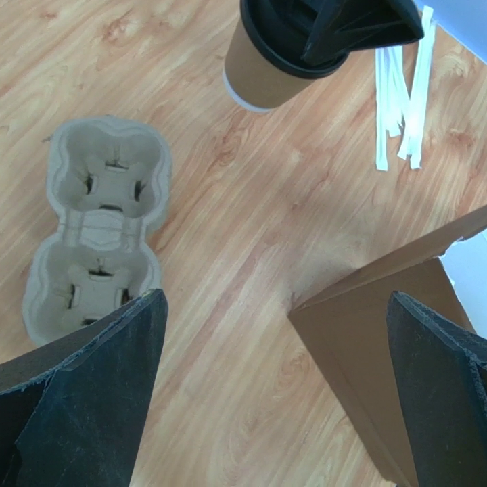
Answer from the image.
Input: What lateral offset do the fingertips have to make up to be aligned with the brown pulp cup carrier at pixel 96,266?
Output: 7in to the left
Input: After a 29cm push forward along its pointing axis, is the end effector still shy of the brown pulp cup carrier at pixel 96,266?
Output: no
